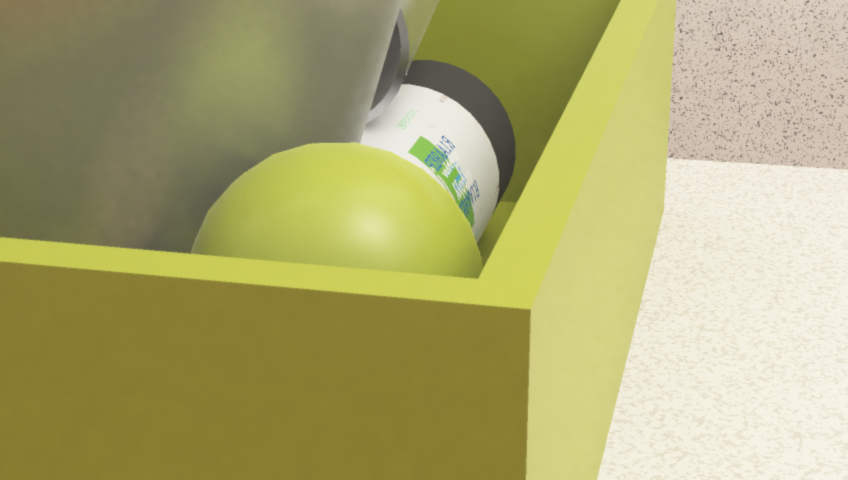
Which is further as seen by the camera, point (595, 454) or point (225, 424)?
point (595, 454)

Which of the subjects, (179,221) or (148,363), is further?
(179,221)

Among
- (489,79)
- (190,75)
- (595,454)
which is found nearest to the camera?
(190,75)

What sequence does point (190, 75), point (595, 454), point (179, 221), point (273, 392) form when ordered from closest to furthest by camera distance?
point (273, 392) < point (190, 75) < point (179, 221) < point (595, 454)

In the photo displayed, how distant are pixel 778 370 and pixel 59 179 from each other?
276 millimetres

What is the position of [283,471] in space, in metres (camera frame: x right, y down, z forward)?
(-0.030, 0.049, 0.333)

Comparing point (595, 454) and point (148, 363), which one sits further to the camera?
point (595, 454)

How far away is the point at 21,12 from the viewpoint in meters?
0.376

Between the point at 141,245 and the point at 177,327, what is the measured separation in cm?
9.9

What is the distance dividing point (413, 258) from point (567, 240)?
41mm

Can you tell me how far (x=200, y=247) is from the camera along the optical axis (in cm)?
39.5

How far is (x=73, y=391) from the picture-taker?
33.8cm

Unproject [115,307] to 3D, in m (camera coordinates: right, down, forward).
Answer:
(-0.065, 0.014, 0.328)

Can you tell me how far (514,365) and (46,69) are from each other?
0.148 meters

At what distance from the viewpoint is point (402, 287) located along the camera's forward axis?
0.318m

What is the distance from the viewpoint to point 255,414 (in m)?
0.330

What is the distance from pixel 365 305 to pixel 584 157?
4.08 inches

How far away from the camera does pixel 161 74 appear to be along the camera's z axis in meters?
0.389

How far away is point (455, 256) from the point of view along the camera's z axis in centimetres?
38.9

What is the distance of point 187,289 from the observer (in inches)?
12.72

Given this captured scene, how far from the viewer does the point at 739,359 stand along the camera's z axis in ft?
1.859

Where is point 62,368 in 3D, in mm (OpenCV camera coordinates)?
(-78, 28, 337)

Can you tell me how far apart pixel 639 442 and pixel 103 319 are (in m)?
0.230
